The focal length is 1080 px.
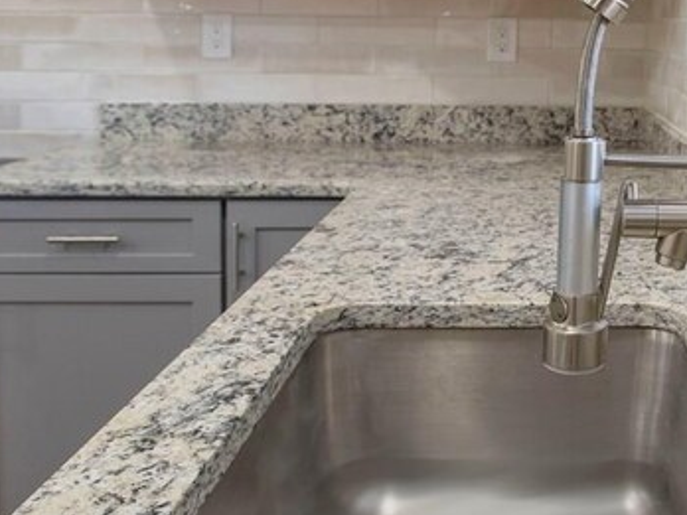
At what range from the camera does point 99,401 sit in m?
2.24

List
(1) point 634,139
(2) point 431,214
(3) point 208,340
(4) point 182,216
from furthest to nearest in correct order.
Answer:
1. (1) point 634,139
2. (4) point 182,216
3. (2) point 431,214
4. (3) point 208,340

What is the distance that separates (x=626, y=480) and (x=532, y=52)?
1784 mm

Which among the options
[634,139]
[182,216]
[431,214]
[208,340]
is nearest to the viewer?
[208,340]

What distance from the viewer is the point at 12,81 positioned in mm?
2862

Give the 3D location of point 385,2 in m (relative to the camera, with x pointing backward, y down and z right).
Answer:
(-2.78, -0.66, 0.11)

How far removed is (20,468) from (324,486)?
4.30ft

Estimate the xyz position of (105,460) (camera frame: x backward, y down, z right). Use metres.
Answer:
(-0.76, 0.14, -0.16)

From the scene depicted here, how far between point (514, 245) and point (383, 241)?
7.3 inches

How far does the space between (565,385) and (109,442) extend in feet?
1.87

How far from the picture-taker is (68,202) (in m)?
2.20

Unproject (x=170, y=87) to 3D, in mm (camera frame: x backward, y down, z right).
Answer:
(-2844, -439, -443)

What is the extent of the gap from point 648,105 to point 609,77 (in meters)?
0.14

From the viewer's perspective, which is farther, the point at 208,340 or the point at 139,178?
the point at 139,178

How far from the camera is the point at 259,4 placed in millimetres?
2800

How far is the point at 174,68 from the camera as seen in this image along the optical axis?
2836 mm

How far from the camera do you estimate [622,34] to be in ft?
8.93

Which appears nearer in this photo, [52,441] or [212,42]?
[52,441]

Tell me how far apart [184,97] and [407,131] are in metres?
0.58

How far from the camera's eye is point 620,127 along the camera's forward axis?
273 centimetres

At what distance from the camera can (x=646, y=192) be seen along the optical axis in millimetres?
1918

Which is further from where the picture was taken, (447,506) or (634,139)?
(634,139)

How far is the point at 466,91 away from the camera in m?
2.79
